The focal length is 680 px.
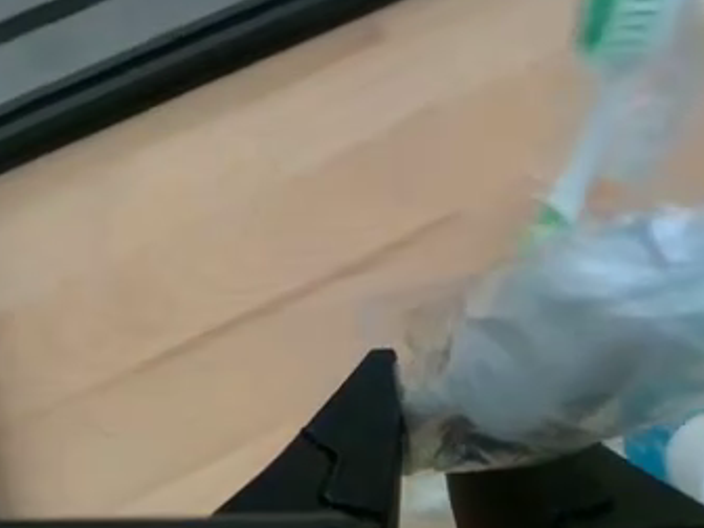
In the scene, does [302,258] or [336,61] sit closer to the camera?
[302,258]

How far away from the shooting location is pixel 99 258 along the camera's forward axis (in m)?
0.272

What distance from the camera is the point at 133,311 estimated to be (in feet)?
0.858

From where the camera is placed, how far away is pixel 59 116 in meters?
0.284

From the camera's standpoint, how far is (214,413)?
0.793 ft

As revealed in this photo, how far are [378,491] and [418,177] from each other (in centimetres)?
22.0

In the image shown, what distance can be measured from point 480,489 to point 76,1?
5.587 feet

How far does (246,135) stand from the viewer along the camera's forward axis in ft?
0.955

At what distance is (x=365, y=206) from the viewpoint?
27.1 centimetres

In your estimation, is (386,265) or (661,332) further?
(386,265)

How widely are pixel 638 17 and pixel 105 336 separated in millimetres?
214

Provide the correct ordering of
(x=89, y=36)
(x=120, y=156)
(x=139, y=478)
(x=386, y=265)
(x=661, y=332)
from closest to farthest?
(x=661, y=332) → (x=139, y=478) → (x=386, y=265) → (x=120, y=156) → (x=89, y=36)

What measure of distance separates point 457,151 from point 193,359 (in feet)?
0.435

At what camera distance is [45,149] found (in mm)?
295

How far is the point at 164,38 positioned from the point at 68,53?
4.396 ft

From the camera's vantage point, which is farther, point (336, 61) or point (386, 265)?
point (336, 61)

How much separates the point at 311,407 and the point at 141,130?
0.146 m

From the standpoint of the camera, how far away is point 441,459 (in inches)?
3.42

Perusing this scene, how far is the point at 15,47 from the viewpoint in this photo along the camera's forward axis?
4.887ft

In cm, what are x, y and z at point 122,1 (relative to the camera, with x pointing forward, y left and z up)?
(151.4, 51.6, 59.1)

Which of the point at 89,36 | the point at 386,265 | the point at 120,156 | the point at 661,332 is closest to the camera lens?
the point at 661,332

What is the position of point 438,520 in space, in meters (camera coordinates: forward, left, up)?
(0.219, -0.028, -0.083)

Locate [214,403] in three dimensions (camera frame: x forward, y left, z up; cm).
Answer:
(24.3, 4.9, -5.0)
